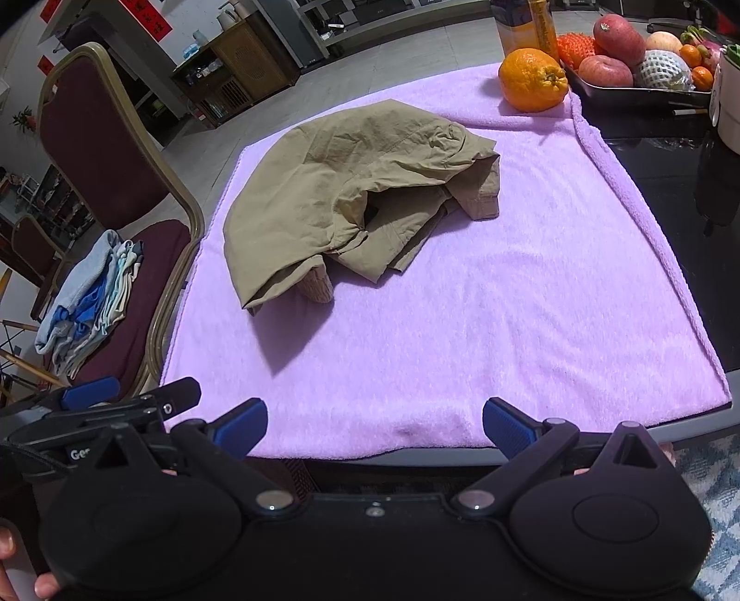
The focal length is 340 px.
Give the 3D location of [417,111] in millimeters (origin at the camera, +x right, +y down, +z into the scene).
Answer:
(43, -225, 319)

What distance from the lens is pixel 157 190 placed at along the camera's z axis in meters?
0.574

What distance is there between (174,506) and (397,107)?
1.287 ft

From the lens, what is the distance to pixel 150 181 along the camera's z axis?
1.834ft

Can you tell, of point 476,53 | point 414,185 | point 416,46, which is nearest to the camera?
point 414,185

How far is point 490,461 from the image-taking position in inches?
9.53

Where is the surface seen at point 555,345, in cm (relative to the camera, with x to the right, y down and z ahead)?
(14.9, 2.1, 26.0)

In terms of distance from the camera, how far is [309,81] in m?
1.874

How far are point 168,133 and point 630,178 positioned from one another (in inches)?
170.91

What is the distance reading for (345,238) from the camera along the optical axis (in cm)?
35.7

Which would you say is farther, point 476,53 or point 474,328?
point 476,53

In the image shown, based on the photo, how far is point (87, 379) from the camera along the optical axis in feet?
1.550

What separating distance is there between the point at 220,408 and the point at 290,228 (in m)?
0.229

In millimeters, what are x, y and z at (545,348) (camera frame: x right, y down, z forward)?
(141, 24, 263)

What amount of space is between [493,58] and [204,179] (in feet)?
5.701

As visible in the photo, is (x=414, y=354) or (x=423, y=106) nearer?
(x=414, y=354)

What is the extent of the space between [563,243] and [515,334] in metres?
0.108

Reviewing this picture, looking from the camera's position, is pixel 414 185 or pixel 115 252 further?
pixel 115 252

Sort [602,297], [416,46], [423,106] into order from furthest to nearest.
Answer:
[416,46] > [423,106] > [602,297]

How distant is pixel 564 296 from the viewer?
0.274 metres

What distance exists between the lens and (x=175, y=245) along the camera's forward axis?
57.0cm

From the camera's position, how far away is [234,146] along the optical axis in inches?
71.40

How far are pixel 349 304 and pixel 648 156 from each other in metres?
0.416
